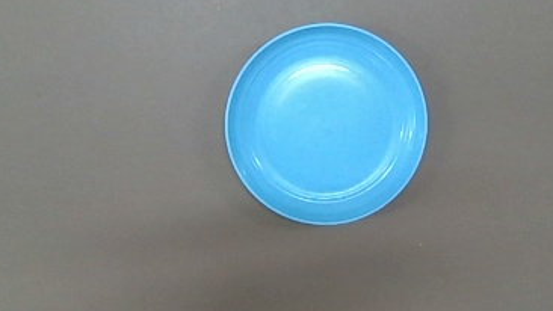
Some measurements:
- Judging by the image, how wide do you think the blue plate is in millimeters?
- 197mm
